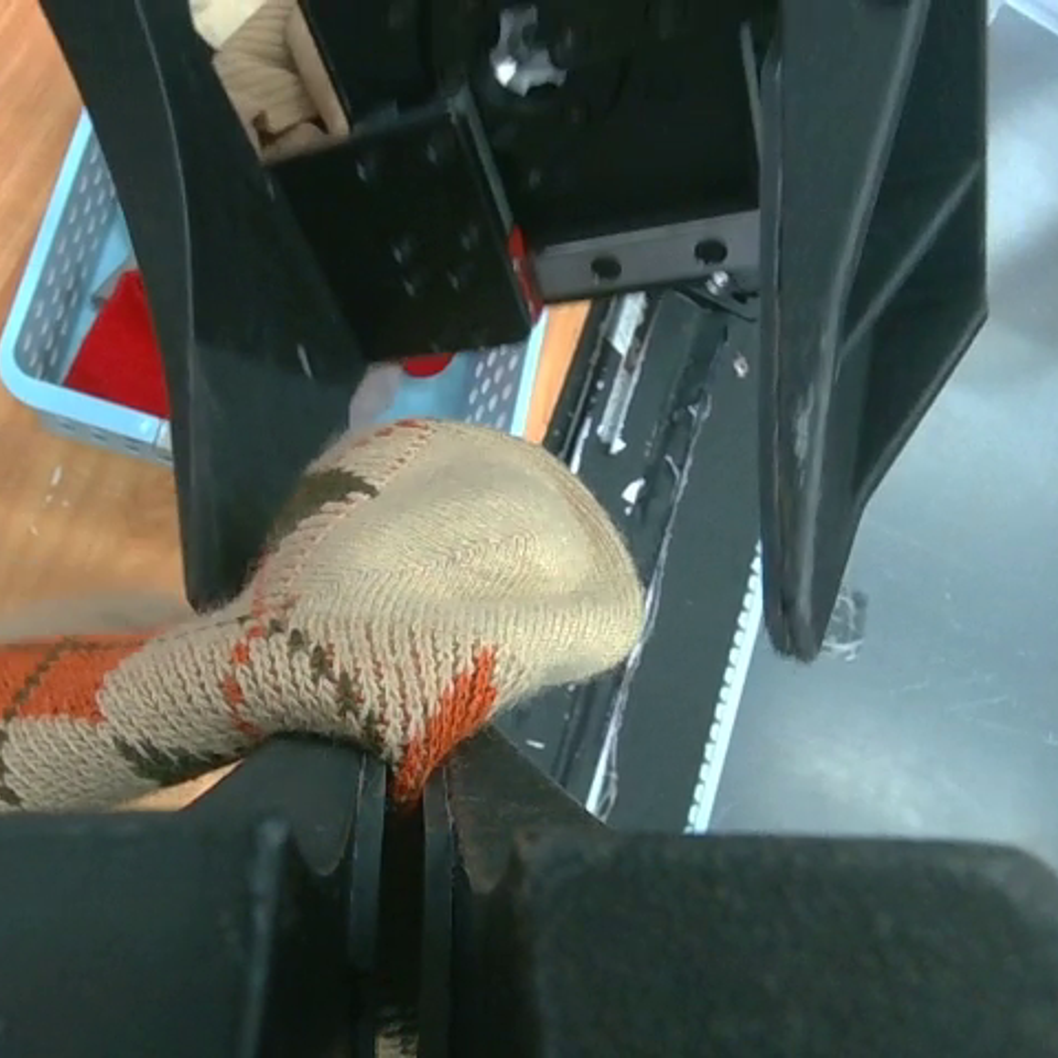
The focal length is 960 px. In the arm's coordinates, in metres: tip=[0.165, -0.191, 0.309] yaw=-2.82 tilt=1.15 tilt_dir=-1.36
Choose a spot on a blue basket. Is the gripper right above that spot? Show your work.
Blue basket: at (477, 391)
Where the gripper would land: (402, 657)
Gap right in the picture ≈ 0.098 m
Gap up in the picture ≈ 0.169 m
Picture right, in the arm's axes = (cos(yaw), sin(yaw)) = (cos(-2.82), sin(-2.82)) = (-0.949, -0.316)
Picture up, in the arm's axes = (-sin(yaw), cos(yaw)) = (0.316, -0.949)
Move = gap right × picture right + gap up × picture up = 0.098 × (-0.949, -0.316) + 0.169 × (0.316, -0.949) = (-0.040, -0.191) m
Target = tip + move = (0.165, -0.191) + (-0.040, -0.191) = (0.125, -0.382) m
Length of the move = √((-0.040)² + (-0.191)²) = 0.195 m
Lined up (within 0.02 m)? 0.195 ≥ 0.02, so no
